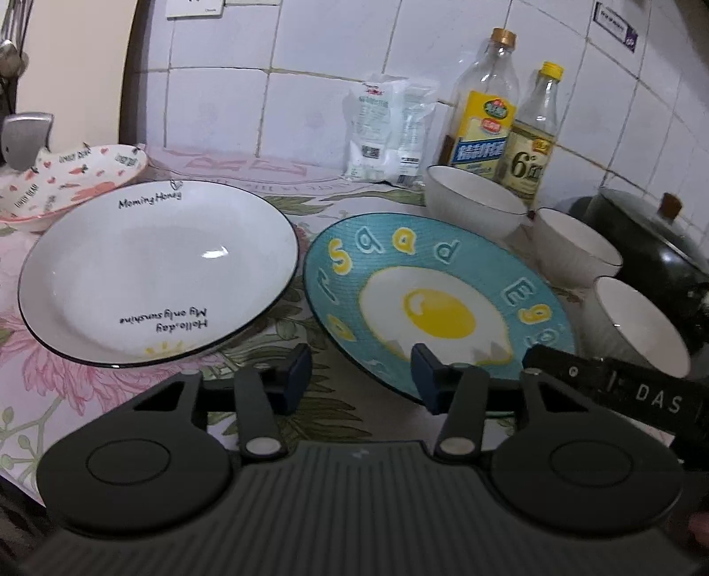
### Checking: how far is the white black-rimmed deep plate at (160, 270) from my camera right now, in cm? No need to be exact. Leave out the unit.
20

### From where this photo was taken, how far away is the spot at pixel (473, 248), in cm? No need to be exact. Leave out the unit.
29

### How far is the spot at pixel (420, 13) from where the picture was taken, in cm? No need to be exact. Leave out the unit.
33

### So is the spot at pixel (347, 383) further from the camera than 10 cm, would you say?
Yes

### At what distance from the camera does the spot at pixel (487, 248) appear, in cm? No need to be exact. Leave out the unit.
29

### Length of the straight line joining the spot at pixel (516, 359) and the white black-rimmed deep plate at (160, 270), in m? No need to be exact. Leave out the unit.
0.25

